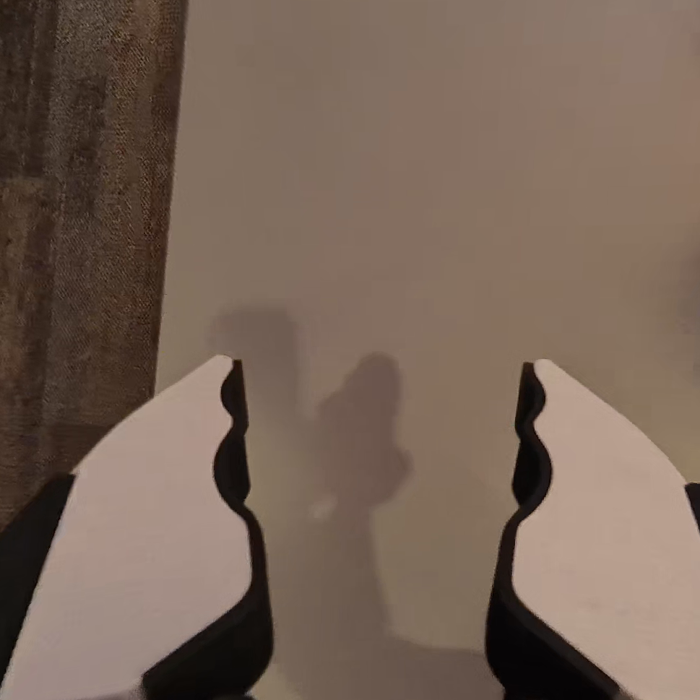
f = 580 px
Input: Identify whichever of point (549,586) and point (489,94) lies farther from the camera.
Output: Point (489,94), by depth.
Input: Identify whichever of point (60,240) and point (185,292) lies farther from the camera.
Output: Point (60,240), by depth.
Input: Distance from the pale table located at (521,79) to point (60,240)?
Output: About 112.2 centimetres, straight-line.
